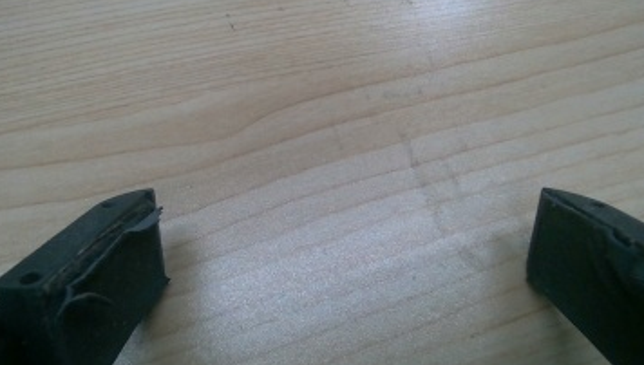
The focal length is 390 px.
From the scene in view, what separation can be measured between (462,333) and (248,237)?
5.8cm

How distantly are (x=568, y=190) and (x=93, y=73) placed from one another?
0.151m

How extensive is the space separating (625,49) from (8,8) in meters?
0.220

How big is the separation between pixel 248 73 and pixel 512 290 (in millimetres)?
100

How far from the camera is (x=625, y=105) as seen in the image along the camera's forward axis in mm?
127

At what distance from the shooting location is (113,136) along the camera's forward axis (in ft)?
0.378

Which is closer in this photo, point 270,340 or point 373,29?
point 270,340

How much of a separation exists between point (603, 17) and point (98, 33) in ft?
0.592

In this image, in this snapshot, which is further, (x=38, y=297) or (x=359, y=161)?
(x=359, y=161)

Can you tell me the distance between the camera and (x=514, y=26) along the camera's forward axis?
14.2 cm

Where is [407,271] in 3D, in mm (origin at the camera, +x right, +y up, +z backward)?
(22, -23, -101)

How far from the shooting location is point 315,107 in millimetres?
123

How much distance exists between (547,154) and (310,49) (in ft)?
0.266

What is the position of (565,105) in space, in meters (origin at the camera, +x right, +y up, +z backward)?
(0.077, 0.024, -0.126)

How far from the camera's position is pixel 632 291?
65 mm

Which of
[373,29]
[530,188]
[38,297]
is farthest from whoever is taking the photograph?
[373,29]

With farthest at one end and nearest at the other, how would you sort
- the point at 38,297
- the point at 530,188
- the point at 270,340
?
the point at 530,188 → the point at 270,340 → the point at 38,297

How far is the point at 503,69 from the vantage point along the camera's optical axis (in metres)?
0.132

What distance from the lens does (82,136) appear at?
0.115m

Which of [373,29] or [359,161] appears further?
[373,29]

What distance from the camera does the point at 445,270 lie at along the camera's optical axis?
0.101 m

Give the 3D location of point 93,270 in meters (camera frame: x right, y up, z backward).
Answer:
(-0.038, -0.014, -0.062)

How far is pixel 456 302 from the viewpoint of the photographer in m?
0.098
